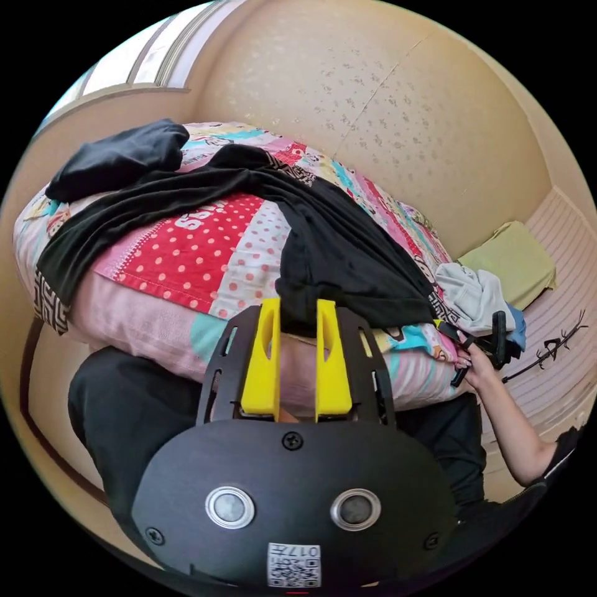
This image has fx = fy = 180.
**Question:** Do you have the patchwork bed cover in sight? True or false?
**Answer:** true

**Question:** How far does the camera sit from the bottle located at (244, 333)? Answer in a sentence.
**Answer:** I can't find the bottle in this picture.

